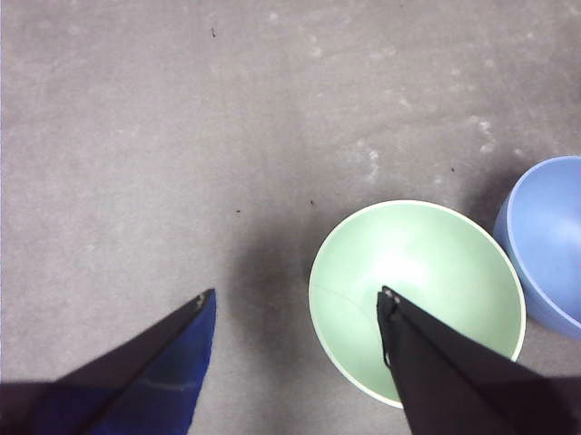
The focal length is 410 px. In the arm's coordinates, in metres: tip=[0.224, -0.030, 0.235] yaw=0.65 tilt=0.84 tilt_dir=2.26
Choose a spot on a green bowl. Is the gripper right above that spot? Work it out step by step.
Green bowl: pixel (414, 280)
Where the gripper would land: (310, 383)
Offset right in the image: about 0.094 m
Offset up in the image: about 0.083 m
Image right, in the arm's axes = (cos(yaw), sin(yaw)) = (cos(0.65), sin(0.65)) = (0.796, 0.605)
Image up, in the arm's axes = (-sin(yaw), cos(yaw)) = (-0.605, 0.796)
Move = offset right * image right + offset up * image up = 0.094 * (0.796, 0.605) + 0.083 * (-0.605, 0.796) = (0.025, 0.123) m
New position = tip + move = (0.224, -0.030) + (0.025, 0.123) = (0.249, 0.093) m
Distance to move = sqrt(0.025^2 + 0.123^2) = 0.126 m
Lined up (within 0.02 m)? 0.126 >= 0.02, so no
